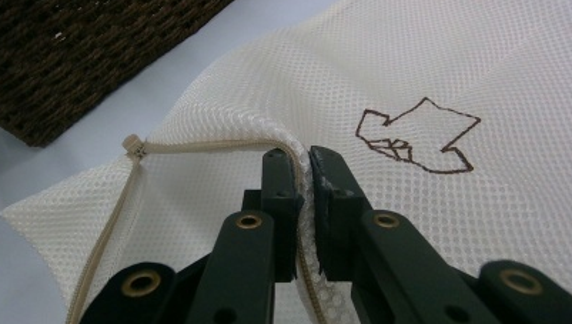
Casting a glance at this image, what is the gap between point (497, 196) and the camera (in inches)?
6.38

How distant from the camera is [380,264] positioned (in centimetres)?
6.3

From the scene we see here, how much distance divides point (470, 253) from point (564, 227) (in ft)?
0.145

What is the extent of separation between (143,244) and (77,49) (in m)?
0.201

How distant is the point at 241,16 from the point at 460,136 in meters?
0.246

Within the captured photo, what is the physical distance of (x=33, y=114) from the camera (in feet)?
0.865

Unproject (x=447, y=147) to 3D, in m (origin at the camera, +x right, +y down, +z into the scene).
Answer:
(0.095, -0.008, 0.183)

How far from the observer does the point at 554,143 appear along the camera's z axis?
0.174 metres

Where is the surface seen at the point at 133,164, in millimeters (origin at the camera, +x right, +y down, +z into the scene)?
(-83, 2, 168)

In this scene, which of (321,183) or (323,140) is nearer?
(321,183)

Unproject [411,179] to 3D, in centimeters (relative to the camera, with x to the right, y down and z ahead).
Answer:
(7.0, 0.9, 17.3)

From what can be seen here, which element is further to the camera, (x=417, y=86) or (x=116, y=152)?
(x=116, y=152)

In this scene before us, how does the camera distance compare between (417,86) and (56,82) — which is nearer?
(417,86)

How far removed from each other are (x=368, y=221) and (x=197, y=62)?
0.891 ft

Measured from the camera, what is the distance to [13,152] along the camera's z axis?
293mm

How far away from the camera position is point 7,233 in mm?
238

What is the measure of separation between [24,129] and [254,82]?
0.228 metres

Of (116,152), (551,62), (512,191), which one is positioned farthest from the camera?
(116,152)

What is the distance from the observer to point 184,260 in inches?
6.14

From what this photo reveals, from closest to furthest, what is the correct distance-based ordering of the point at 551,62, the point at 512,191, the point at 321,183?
the point at 321,183, the point at 512,191, the point at 551,62

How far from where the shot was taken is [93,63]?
27.5cm

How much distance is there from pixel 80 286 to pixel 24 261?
0.415 ft

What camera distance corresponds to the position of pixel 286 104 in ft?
0.564
